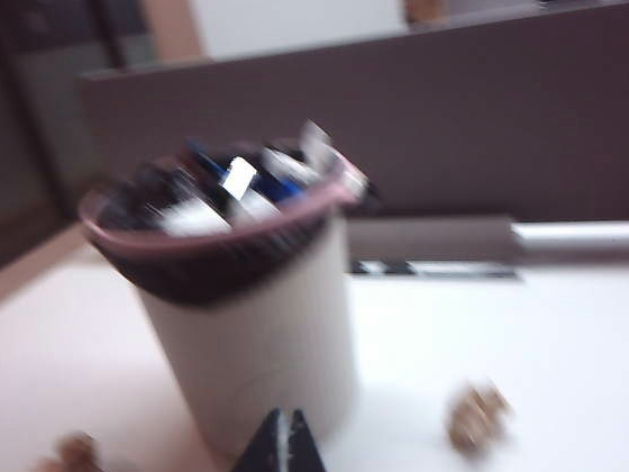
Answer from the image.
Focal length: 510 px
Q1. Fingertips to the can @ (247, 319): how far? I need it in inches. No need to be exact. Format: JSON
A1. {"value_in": 13}

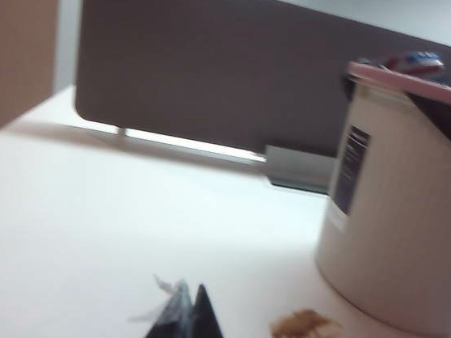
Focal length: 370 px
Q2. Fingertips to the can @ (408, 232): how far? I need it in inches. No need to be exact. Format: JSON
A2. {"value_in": 14}

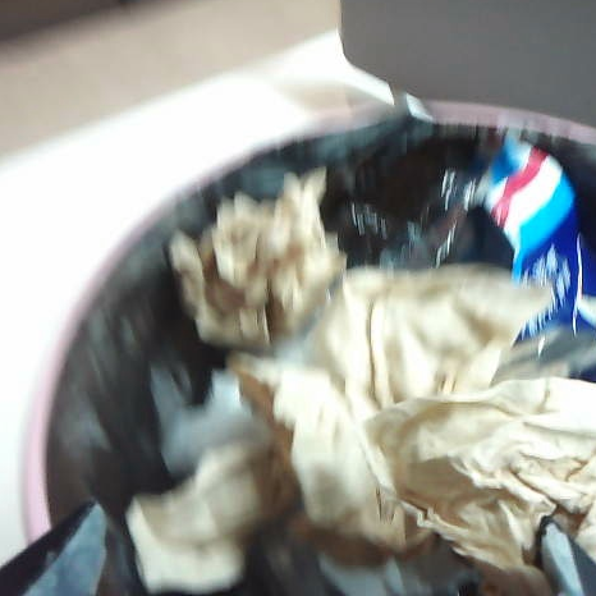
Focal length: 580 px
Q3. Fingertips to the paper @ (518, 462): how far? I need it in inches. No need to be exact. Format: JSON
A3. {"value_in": 2}

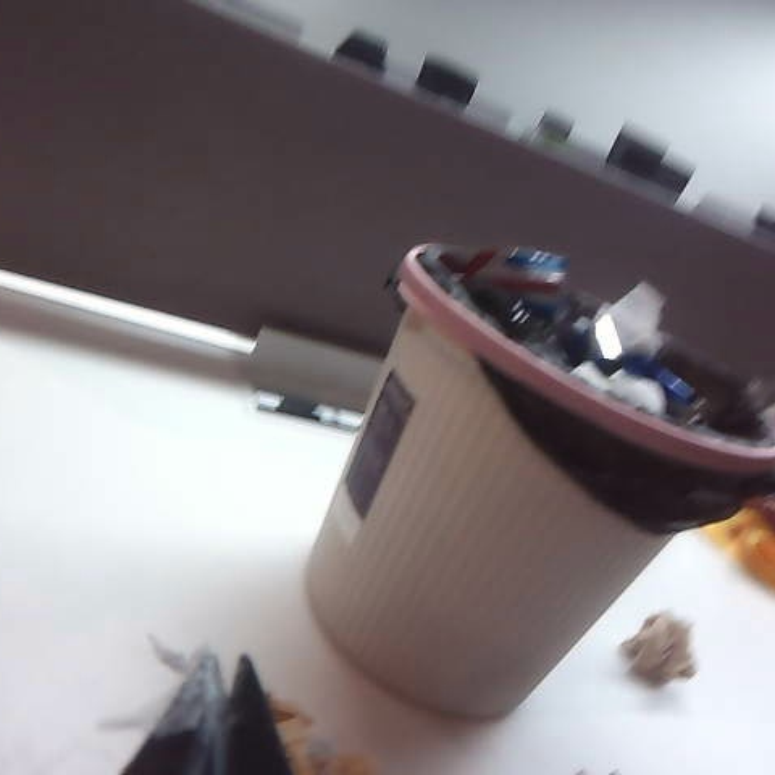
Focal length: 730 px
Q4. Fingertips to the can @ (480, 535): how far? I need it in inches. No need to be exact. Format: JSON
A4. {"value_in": 14}

